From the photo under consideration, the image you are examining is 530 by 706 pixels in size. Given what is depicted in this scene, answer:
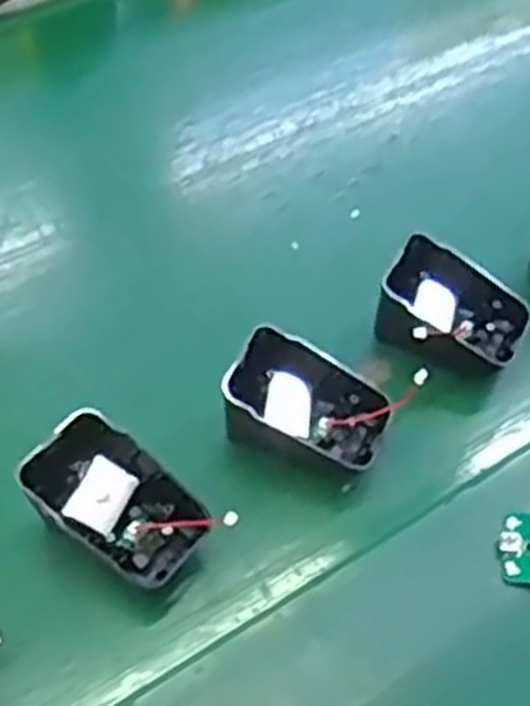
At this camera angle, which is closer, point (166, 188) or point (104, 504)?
point (104, 504)

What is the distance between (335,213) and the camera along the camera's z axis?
51.7 centimetres

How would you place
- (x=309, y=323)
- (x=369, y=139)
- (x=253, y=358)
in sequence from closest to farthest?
(x=253, y=358) < (x=309, y=323) < (x=369, y=139)

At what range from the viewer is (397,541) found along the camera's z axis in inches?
15.13

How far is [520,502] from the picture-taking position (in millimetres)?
396

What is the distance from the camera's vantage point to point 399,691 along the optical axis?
13.82 inches

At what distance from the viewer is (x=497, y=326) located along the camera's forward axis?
451 mm

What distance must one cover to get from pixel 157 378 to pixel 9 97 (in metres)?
0.27

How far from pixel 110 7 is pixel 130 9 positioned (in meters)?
0.02

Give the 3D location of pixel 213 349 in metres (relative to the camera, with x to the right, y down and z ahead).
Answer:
(-0.025, -0.001, 0.480)

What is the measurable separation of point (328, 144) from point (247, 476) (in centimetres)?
21.9

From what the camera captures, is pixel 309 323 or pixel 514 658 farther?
pixel 309 323

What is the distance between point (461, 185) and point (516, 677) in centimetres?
26.8

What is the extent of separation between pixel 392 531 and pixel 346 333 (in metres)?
0.11

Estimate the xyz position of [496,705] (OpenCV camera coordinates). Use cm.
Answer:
(8.8, 13.3, 34.9)

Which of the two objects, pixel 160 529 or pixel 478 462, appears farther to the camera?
pixel 478 462

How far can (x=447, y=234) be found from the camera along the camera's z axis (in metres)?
0.50

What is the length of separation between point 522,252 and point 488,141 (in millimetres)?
82

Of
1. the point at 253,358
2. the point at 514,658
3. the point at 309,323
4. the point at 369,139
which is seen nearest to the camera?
the point at 514,658

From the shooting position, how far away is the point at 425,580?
0.38 metres

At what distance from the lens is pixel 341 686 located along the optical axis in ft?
1.15

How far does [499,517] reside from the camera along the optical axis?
39.1 centimetres

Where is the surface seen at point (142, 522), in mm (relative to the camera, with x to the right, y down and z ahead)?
(-48, 67, 377)
